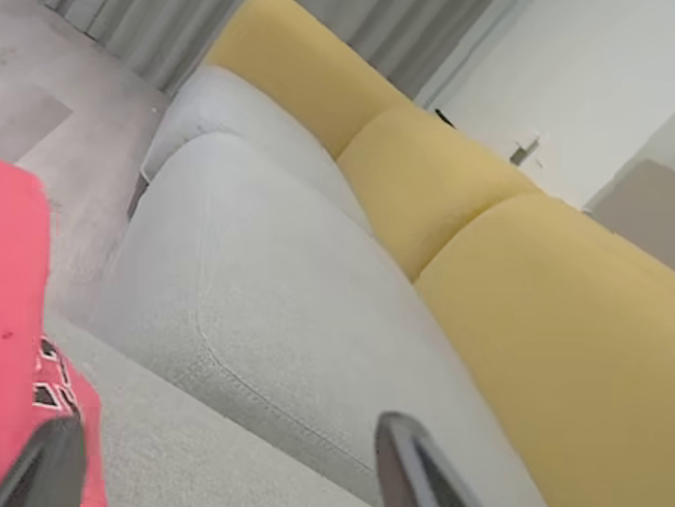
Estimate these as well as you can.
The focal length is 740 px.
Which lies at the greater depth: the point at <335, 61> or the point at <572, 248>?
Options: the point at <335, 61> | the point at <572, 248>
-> the point at <335, 61>
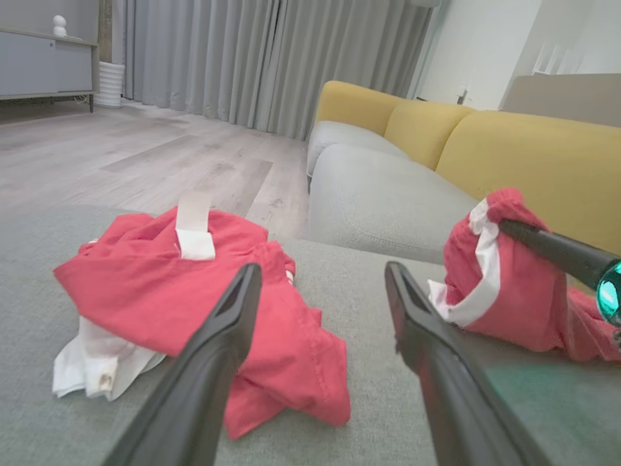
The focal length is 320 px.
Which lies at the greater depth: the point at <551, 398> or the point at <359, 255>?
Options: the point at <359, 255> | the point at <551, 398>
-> the point at <359, 255>
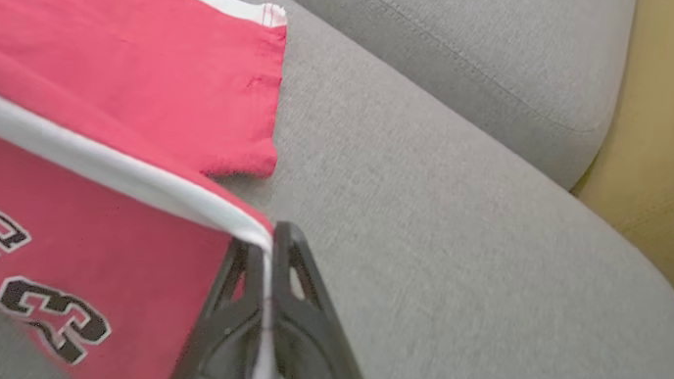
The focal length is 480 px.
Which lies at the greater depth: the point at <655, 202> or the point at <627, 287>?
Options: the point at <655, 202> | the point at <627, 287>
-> the point at <655, 202>
